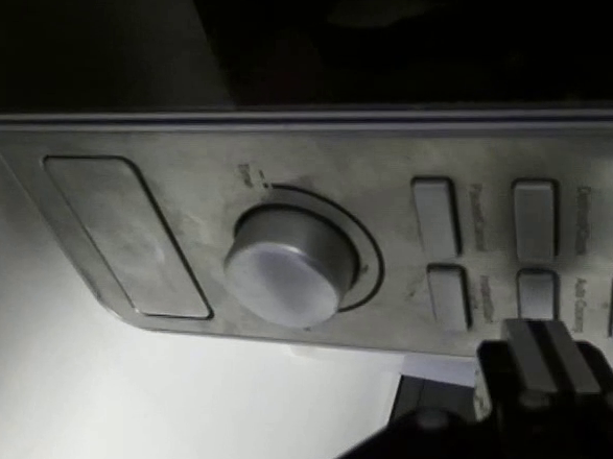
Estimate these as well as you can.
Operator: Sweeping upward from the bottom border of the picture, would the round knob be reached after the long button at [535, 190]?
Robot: No
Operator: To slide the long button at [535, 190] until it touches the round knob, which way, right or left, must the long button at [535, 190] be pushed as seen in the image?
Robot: Left
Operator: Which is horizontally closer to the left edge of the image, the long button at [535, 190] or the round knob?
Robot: The round knob
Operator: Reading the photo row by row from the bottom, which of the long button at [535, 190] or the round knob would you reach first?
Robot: The round knob
